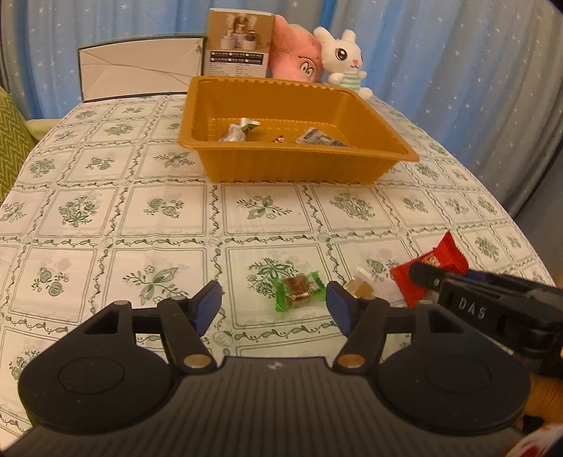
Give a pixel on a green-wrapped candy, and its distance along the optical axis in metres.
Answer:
(299, 290), 0.187 metres

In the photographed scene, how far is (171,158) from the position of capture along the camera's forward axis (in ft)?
0.99

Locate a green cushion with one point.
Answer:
(14, 141)

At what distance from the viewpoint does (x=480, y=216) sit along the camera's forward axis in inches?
13.11

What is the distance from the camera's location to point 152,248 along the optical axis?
0.682 feet

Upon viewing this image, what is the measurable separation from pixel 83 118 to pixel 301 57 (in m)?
0.46

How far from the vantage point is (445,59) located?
63.9cm

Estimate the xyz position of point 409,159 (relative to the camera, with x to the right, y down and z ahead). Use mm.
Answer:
(159, -74, 275)

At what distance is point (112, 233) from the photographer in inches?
8.23

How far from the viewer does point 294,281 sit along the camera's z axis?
193mm

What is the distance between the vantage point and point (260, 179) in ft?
0.95

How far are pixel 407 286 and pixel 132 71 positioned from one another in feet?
1.88

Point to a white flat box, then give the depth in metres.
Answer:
[141, 70], 0.411 metres

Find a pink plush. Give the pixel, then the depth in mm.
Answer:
(299, 63), 496 mm

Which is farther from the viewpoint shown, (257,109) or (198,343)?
(257,109)

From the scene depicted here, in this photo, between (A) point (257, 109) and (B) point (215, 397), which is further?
(A) point (257, 109)

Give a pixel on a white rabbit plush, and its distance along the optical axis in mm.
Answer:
(343,60), 478 mm

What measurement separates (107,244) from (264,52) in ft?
1.56

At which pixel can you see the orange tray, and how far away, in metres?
[282, 169], 0.276 metres

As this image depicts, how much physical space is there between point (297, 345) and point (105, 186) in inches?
10.00

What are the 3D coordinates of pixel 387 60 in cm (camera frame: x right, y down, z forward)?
(37.7, -54.2, 70.0)

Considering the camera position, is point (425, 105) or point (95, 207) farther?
point (425, 105)

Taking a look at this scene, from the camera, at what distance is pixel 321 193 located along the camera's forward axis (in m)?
0.30
